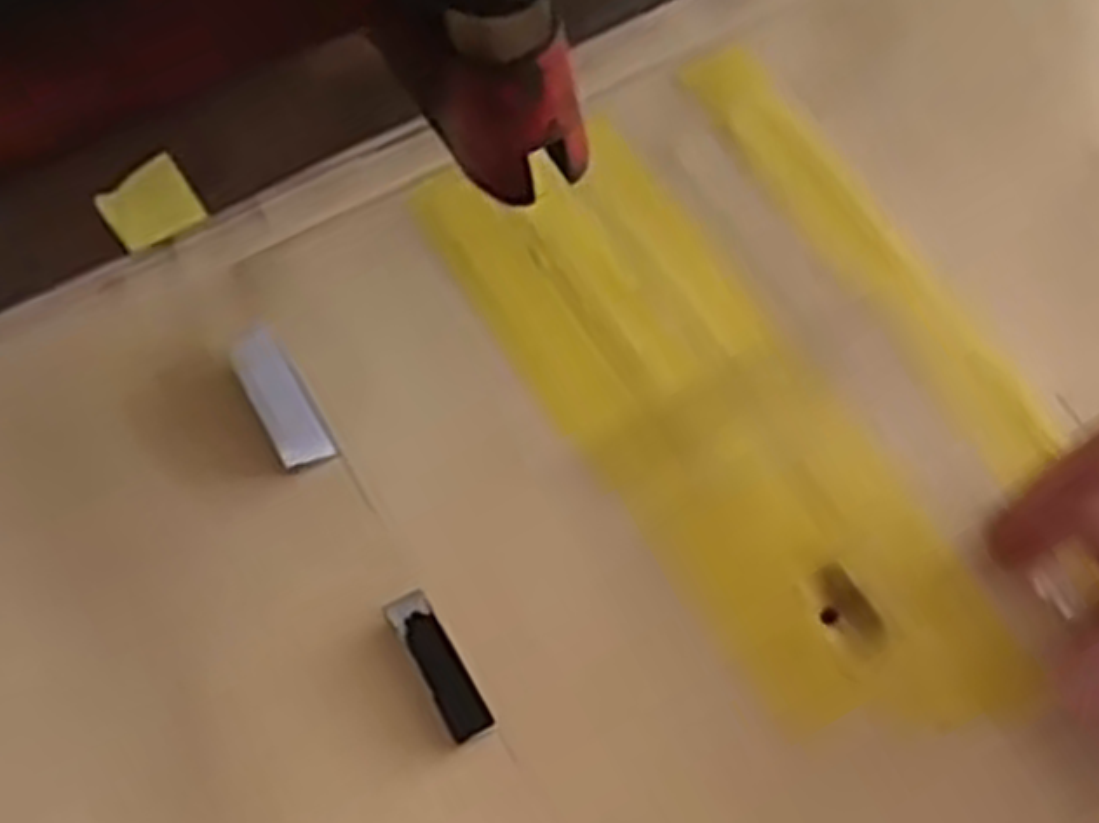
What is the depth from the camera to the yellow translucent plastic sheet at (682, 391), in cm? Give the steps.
Edge pixels: (548, 181), (964, 722)
Physical size parallel to the image plane ≈ 16.7 cm
Size in pixels = sqrt((964 - 548)^2 + (722 - 181)^2) = 682 px
Focal length ≈ 1340 px
Distance from the camera = focal length * physical size / size in pixels = 1340 * 16.7 / 682 = 32.8 cm
